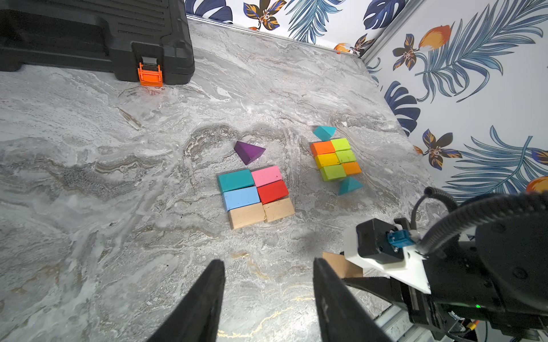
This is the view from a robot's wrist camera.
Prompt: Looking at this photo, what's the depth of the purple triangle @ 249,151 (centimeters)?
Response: roughly 37.5 cm

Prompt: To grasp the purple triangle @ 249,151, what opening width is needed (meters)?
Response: roughly 0.050 m

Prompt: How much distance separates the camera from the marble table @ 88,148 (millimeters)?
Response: roughly 283 mm

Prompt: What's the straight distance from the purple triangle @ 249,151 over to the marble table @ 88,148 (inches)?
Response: roughly 9.7 in

